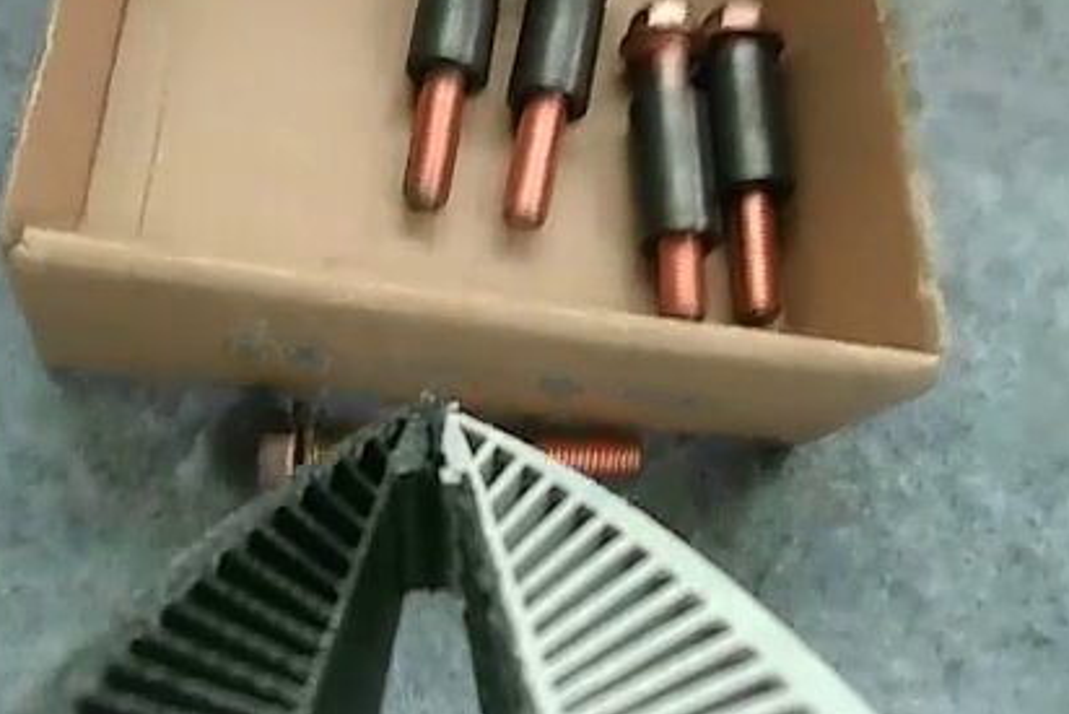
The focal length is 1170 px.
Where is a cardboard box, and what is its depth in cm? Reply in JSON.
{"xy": [206, 224], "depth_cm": 22.9}
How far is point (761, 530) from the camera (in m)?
0.231
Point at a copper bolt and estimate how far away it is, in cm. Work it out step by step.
Position in the image: (437, 120)
Edges: (423, 212), (445, 71)
Span in pixels = √((445 - 423)² + (212 - 71)²) = 143 px
Actual span ≈ 3.1 cm
Depth = focal length × actual span / span in pixels = 1170 × 3.1 / 143 = 25.4 cm
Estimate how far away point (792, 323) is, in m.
0.247
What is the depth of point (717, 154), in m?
0.252
